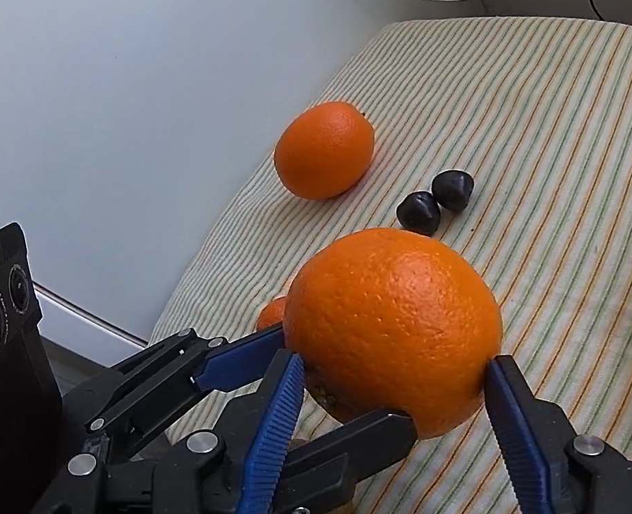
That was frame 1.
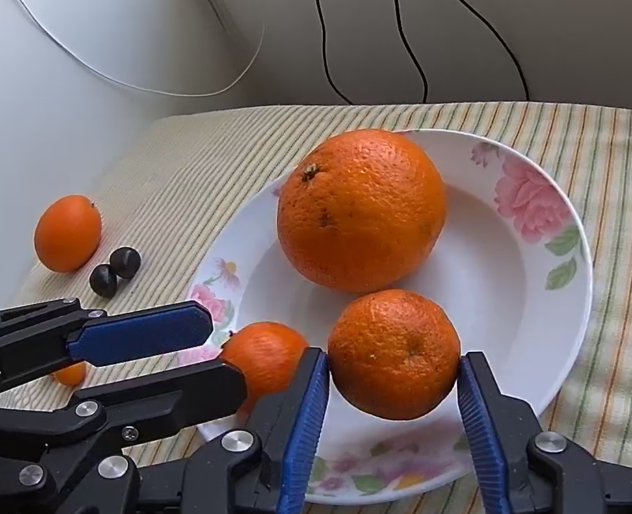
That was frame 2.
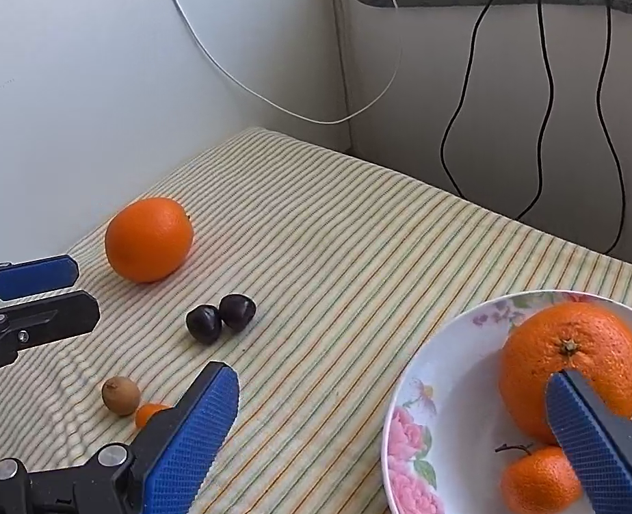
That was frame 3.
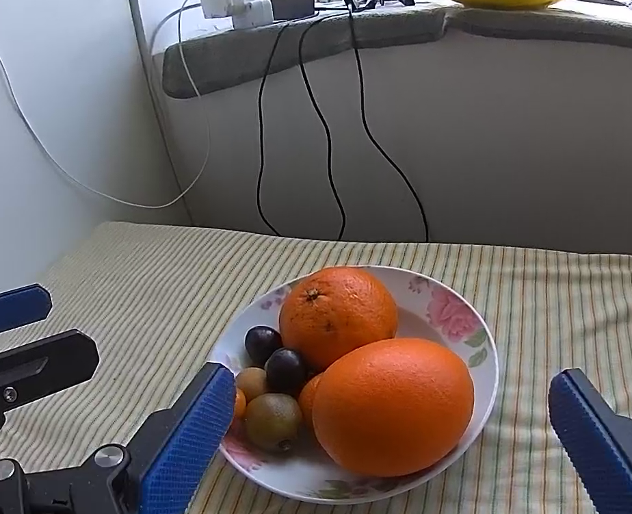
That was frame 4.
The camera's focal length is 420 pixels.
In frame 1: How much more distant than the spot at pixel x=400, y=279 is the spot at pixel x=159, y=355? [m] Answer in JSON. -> {"result_m": 0.053}
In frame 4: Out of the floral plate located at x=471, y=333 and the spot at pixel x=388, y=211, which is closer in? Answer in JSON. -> {"result": "floral plate located at x=471, y=333"}
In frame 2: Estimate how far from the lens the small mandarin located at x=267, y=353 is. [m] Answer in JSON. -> {"result_m": 0.140}
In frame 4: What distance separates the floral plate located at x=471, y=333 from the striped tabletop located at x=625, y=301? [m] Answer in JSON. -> {"result_m": 0.139}
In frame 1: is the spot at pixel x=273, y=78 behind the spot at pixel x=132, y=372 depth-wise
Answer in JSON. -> {"result": true}
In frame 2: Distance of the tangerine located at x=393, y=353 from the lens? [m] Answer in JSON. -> {"result_m": 0.108}
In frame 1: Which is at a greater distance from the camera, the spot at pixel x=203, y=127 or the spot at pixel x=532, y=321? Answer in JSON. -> {"result": "spot at pixel x=203, y=127"}
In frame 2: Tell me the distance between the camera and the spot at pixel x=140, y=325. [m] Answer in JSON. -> {"result_m": 0.153}
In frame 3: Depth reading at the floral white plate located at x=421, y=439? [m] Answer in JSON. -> {"result_m": 0.183}
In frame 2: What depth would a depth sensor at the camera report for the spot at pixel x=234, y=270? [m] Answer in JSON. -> {"result_m": 0.216}
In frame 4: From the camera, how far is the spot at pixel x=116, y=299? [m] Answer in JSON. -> {"result_m": 0.402}
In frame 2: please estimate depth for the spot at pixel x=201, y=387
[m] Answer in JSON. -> {"result_m": 0.120}
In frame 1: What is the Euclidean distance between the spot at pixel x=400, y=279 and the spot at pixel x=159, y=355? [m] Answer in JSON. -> {"result_m": 0.108}
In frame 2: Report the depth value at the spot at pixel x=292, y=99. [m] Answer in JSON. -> {"result_m": 0.591}
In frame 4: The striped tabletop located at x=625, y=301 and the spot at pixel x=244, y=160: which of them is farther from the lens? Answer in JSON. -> {"result": "spot at pixel x=244, y=160"}
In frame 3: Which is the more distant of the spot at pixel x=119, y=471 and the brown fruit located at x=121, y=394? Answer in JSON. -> {"result": "brown fruit located at x=121, y=394"}
